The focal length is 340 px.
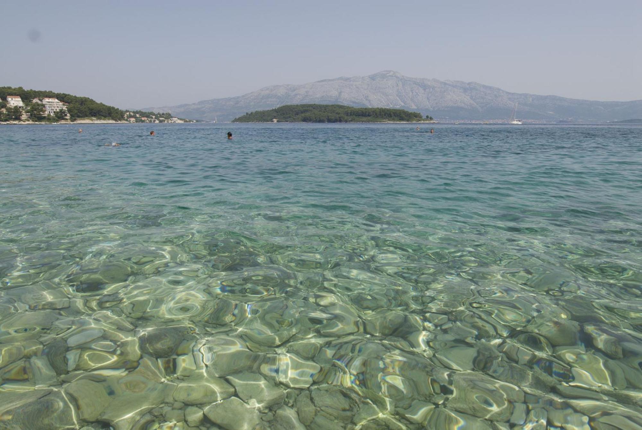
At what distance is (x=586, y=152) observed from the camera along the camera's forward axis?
2722 centimetres

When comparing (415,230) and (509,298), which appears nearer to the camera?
(509,298)

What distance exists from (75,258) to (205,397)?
4.24 m

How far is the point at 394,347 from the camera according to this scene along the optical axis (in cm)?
354

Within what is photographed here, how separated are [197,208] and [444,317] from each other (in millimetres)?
7133

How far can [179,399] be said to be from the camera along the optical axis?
2809 mm

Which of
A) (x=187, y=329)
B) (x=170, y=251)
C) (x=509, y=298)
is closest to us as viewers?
(x=187, y=329)

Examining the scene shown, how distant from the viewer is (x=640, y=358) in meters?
3.35

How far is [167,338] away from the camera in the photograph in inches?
142

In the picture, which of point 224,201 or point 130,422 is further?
point 224,201

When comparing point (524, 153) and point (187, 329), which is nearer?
point (187, 329)

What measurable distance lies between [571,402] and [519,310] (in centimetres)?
149

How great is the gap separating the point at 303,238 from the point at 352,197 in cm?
434

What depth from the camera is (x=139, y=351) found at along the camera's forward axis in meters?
3.38

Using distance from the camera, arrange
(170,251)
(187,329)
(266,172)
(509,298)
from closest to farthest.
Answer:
(187,329), (509,298), (170,251), (266,172)

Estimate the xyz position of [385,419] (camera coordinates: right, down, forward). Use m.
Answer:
(0.52, 1.63, 2.68)

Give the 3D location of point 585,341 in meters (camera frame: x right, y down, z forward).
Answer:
(2.85, 1.36, 3.62)

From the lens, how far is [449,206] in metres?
9.68

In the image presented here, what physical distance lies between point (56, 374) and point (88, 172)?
48.9ft

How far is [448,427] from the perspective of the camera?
2613 millimetres

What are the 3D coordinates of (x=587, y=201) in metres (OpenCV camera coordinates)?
(8.09, -0.40, 10.20)

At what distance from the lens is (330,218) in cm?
831

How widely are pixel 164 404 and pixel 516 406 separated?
9.47ft
